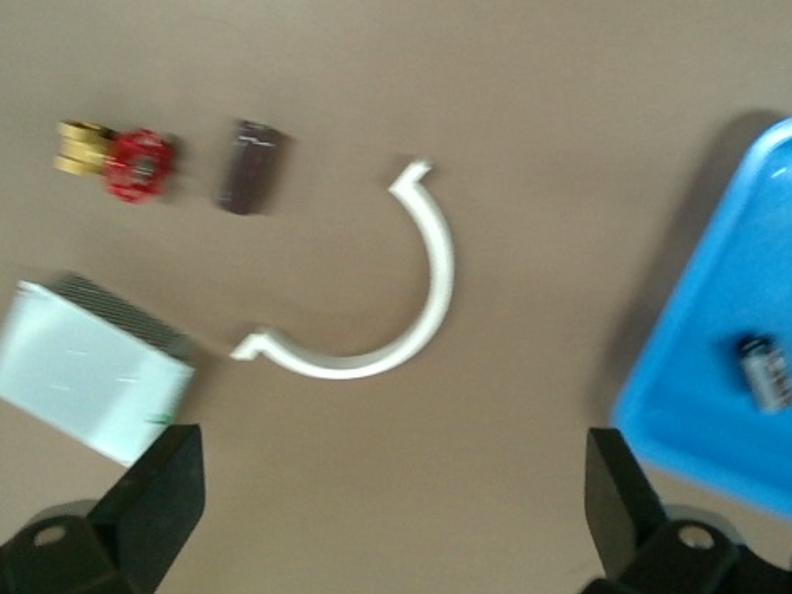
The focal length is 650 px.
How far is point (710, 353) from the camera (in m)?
0.470
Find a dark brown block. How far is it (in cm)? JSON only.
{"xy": [249, 165], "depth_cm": 44.1}
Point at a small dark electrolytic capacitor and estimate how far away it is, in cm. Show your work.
Location: (765, 371)
Edge pixels: (748, 336), (784, 408)
Size in pixels = √((784 - 748)² + (408 - 336)²) = 80 px
True size ≈ 5.5 cm
Distance from the camera = focal length · true size / size in pixels = 650 · 5.5 / 80 = 44.7 cm
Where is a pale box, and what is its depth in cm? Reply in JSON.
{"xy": [86, 369], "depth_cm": 47.1}
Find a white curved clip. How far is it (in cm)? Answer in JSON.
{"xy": [437, 294], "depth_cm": 45.2}
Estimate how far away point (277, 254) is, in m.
0.481
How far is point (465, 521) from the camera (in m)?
0.517
